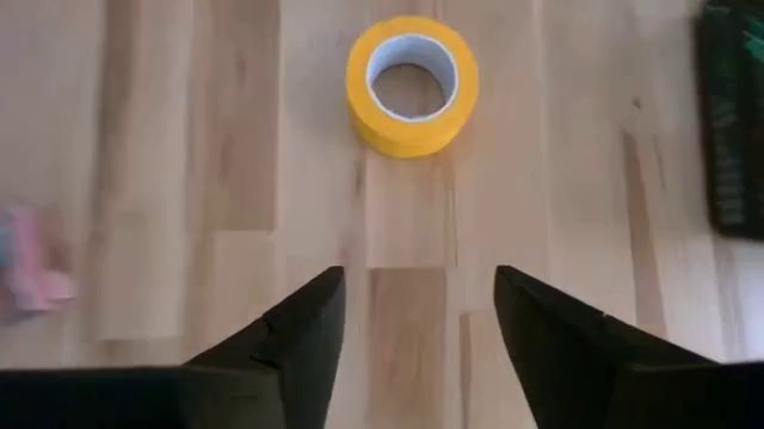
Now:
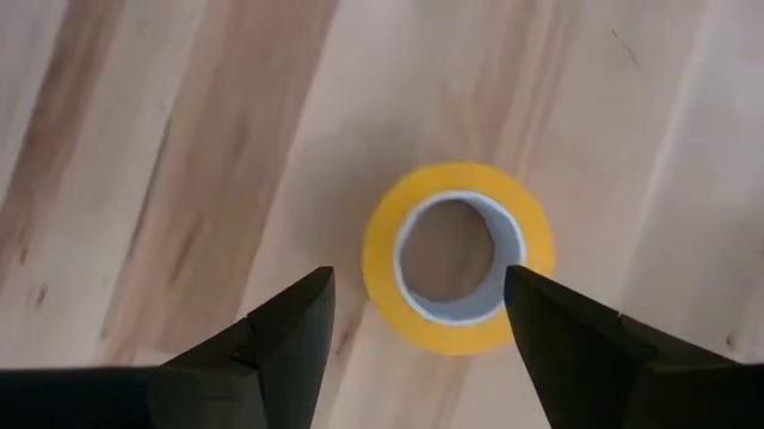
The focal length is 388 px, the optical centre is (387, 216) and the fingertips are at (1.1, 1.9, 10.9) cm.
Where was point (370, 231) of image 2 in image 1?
[348, 76]
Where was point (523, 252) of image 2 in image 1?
[456, 70]
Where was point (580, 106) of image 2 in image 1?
out of view
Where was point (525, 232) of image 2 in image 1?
[452, 51]
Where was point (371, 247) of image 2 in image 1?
[351, 88]
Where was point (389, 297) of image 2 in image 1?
[375, 117]
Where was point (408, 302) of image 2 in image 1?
[388, 114]
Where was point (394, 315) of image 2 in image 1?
[386, 128]
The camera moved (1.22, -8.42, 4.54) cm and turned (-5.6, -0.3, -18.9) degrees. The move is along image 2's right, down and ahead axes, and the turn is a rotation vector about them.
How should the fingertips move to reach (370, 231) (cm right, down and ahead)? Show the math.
Same point in image 1: (348, 76)
Lens distortion: small
Without the rotation = (348, 76) rotated by (5.6, 0.3, 18.9) degrees = (404, 27)
Disparity in y = 27 - 231 = -204 px
Pixels from centre = 27 - 216 = -189 px
Depth = (focal length × move down - pixels from centre × move ahead) / disparity = (388 × (-8.42) - (-189) × 4.54) / (-204) = (-3266.96 - (-858.06)) / (-204) = -2408.9 / (-204) = 11.8 cm
Right of the camera = (x - centre x) × depth / focal length = (370 - 387) × 11.8 / 388 = -0.5 cm
Down from the camera = (y - centre y) × depth / focal length = (231 - 216) × 11.8 / 388 = 0.5 cm
From the fingertips = (right, down, depth) - fingertips = (-0.5, 0.5, 11.8) - (1.1, 1.9, 10.9) = (-1.6, -1.4, 0.9) cm
Between the fingers? maybe
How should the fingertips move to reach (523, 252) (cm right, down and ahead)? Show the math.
Same point in image 1: (456, 70)
Lens distortion: small
Without the rotation = (456, 70) rotated by (5.6, 0.3, 18.9) degrees = (513, 58)
Disparity in y = 58 - 252 = -194 px
Pixels from centre = 58 - 216 = -158 px
Depth = (focal length × move down - pixels from centre × move ahead) / disparity = (388 × (-8.42) - (-158) × 4.54) / (-194) = (-3266.96 - (-717.32)) / (-194) = -2549.64 / (-194) = 13.1 cm
Right of the camera = (x - centre x) × depth / focal length = (523 - 387) × 13.1 / 388 = 4.6 cm
Down from the camera = (y - centre y) × depth / focal length = (252 - 216) × 13.1 / 388 = 1.2 cm
From the fingertips = (right, down, depth) - fingertips = (4.6, 1.2, 13.1) - (1.1, 1.9, 10.9) = (3.5, -0.7, 2.2) cm
Between the fingers? no
